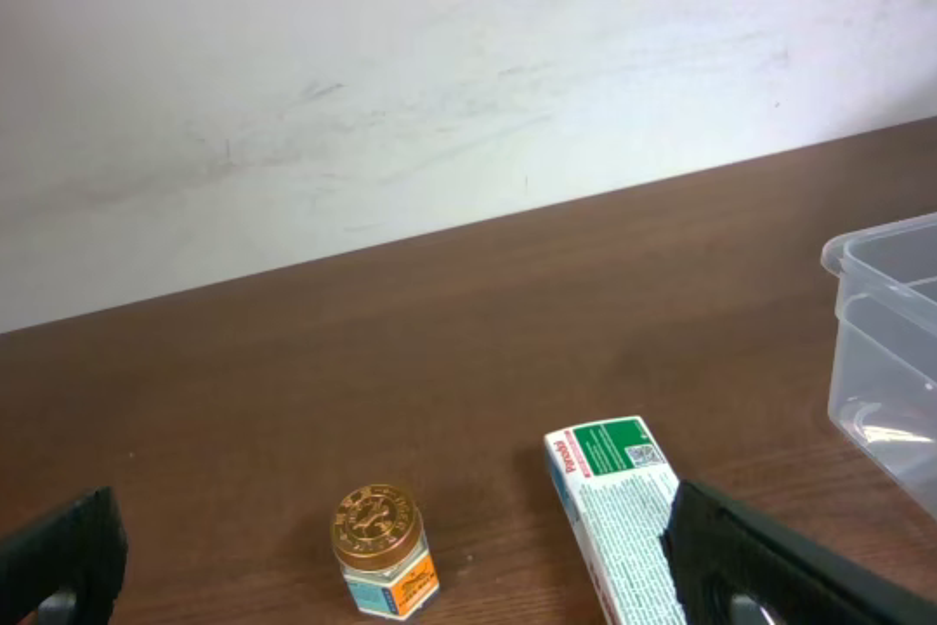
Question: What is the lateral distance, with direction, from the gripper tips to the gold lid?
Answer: 1.0cm left, more or less.

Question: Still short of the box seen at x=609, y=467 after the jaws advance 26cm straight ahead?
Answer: No

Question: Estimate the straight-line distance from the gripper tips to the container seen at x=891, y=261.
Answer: Looks like 28.6cm.

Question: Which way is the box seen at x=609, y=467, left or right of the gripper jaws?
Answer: It's right for the box seen at x=609, y=467.

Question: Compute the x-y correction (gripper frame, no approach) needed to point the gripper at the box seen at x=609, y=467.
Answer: You'd move 10.0cm right and 11.0cm down.

